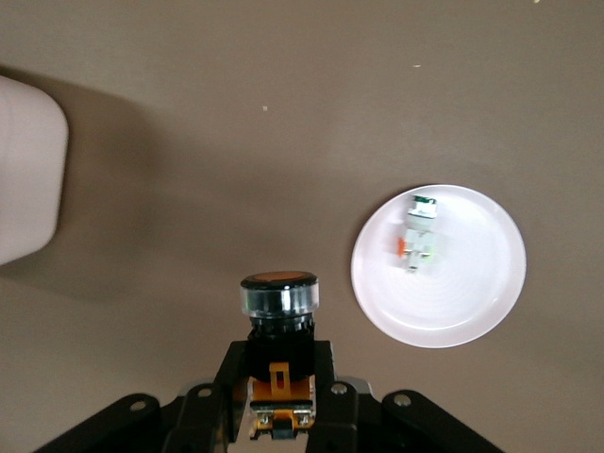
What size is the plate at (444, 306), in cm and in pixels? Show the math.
Actual span ~ 18.7 cm
Edge pixels: (351, 266), (526, 266)
Span in the image = 526 - 351 = 175 px
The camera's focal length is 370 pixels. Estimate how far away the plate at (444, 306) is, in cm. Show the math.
Distance = focal length * actual span / span in the image = 370 * 18.7 / 175 = 39.5 cm
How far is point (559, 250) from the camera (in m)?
0.397
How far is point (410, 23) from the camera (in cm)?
37.6
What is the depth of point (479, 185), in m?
0.395
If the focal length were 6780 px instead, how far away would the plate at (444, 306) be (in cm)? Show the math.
Distance = focal length * actual span / span in the image = 6780 * 18.7 / 175 = 724.5 cm
